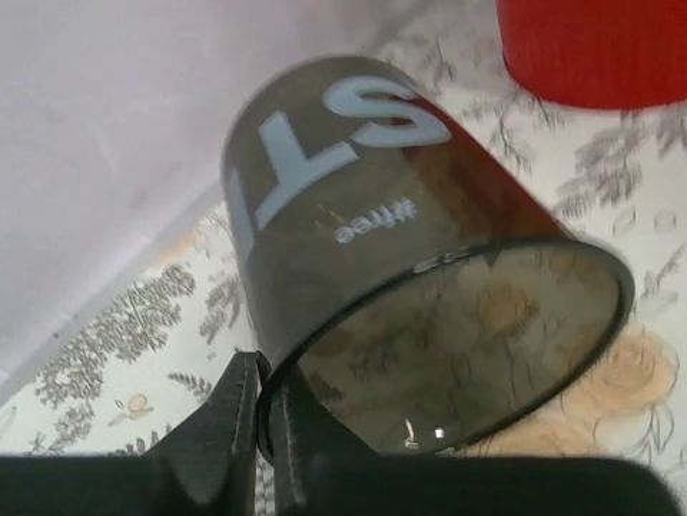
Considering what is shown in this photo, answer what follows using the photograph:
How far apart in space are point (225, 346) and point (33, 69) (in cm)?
13.4

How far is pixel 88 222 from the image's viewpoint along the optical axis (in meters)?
0.28

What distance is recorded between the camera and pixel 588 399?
0.584 ft

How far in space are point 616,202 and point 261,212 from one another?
5.29 inches

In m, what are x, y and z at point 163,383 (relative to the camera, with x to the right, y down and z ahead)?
(-0.069, 0.048, 0.228)

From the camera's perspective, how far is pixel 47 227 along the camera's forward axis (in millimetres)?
265

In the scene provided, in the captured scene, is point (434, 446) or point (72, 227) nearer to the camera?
point (434, 446)

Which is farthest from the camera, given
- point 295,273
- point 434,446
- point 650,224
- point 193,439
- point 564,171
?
point 564,171

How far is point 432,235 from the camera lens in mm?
115

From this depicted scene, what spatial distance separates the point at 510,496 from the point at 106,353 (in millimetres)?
242

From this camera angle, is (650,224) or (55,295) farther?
(55,295)

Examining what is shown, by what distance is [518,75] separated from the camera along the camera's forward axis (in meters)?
0.27

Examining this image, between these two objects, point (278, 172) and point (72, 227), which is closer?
point (278, 172)

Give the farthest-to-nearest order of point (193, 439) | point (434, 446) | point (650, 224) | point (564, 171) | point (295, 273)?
point (564, 171), point (650, 224), point (434, 446), point (295, 273), point (193, 439)

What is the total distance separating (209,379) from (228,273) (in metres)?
0.05

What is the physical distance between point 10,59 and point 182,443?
0.675ft

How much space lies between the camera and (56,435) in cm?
22.8

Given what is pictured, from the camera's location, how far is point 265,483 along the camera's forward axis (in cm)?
7.9

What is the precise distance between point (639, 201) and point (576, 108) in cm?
5.4

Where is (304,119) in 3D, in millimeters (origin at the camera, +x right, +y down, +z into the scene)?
(-10, -33, 150)

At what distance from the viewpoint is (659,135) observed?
230 millimetres

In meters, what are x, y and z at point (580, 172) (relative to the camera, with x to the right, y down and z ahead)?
(0.083, -0.030, 0.230)

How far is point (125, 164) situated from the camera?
28.1 centimetres
